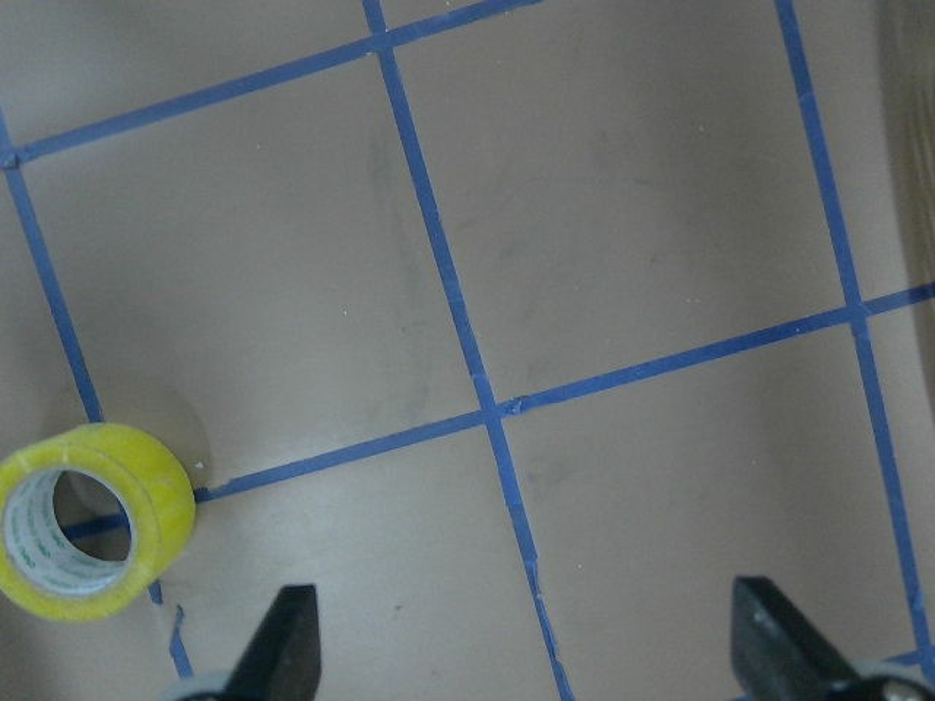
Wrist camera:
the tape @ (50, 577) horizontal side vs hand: Left.
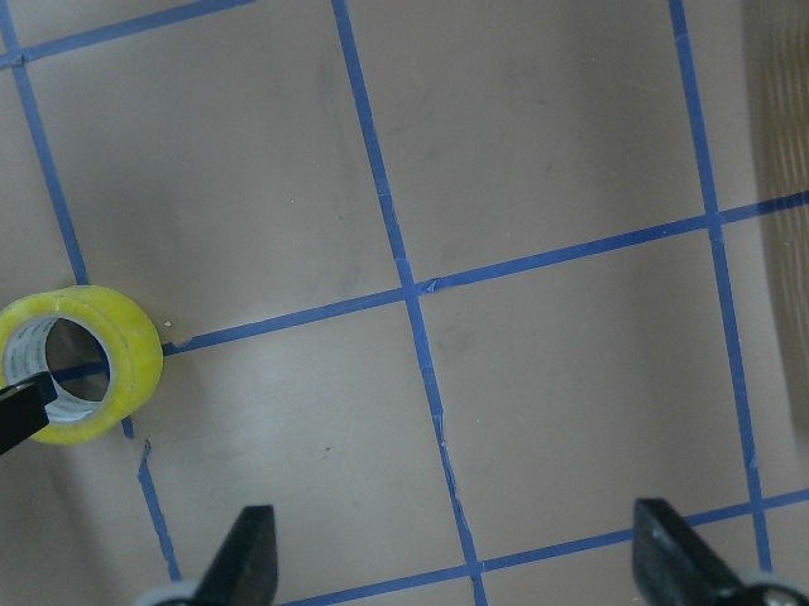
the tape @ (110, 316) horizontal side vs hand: Left.
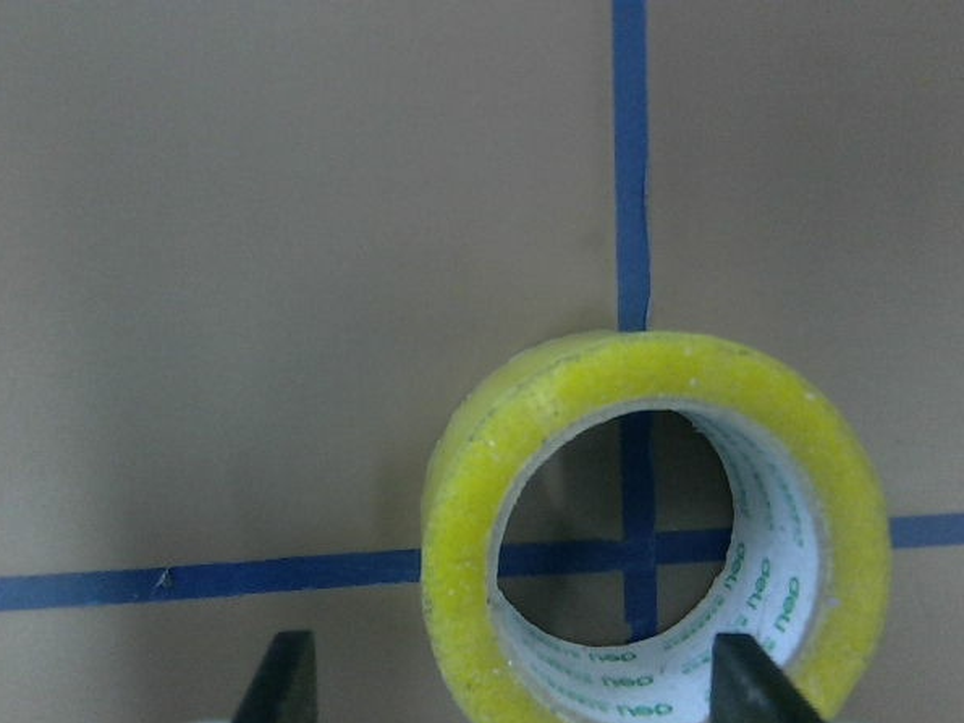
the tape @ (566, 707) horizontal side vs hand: Right.
